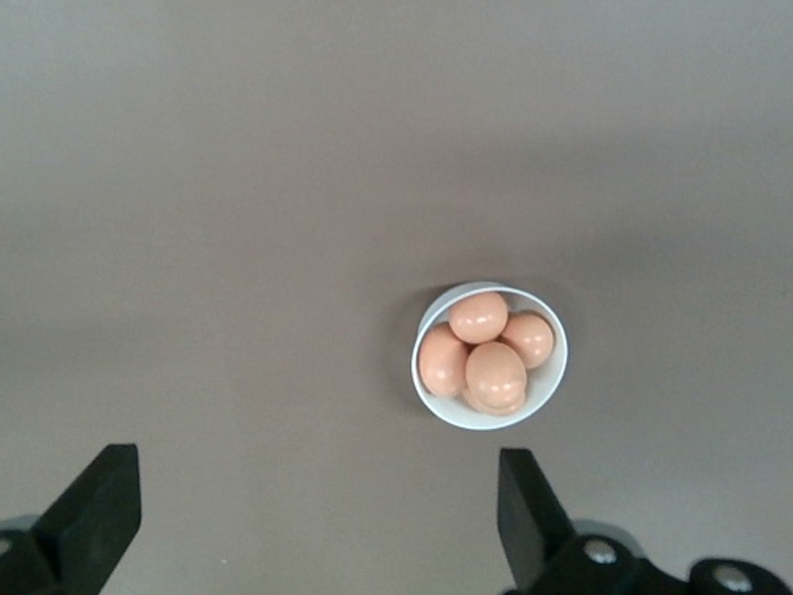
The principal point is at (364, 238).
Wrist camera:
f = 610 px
In the camera's frame, with x forward, y left, z up, what is the (x, y, z) position of the egg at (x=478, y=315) in cm?
Answer: (44.0, -8.2, -5.6)
